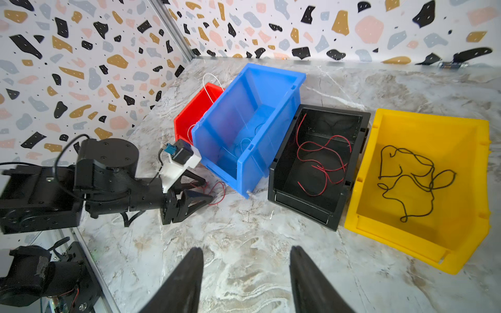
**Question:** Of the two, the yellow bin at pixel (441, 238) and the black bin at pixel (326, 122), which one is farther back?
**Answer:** the black bin

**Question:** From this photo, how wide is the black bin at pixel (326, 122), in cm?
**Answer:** ~11.9 cm

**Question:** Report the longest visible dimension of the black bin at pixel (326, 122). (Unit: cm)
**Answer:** ~18.3 cm

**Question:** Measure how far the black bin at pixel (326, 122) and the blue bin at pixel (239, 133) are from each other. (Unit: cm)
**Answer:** ~21.2 cm

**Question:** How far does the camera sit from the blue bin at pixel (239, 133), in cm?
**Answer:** ~46.0 cm

